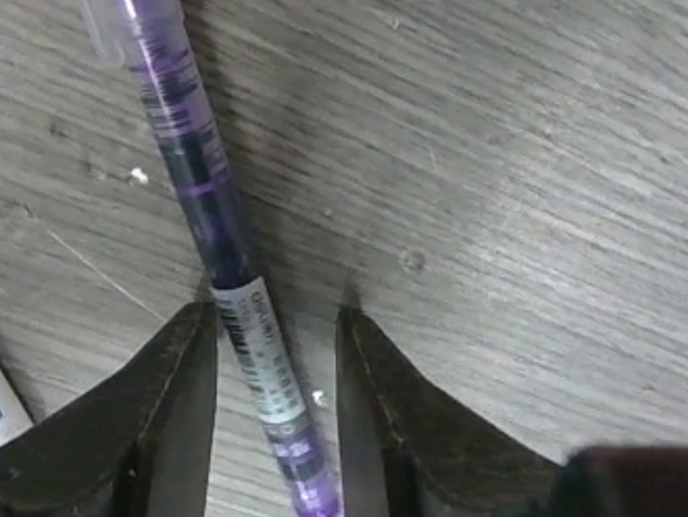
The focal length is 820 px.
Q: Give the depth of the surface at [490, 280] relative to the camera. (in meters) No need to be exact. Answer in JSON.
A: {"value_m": 0.15}
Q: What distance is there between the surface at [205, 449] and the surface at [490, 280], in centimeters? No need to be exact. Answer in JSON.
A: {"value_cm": 6}
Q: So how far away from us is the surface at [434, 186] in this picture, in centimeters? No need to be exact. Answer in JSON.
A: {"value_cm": 14}
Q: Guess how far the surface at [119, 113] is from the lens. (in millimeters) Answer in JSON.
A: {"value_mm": 130}
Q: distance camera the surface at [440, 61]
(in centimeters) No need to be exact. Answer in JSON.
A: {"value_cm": 13}
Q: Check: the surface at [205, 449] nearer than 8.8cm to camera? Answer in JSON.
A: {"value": false}
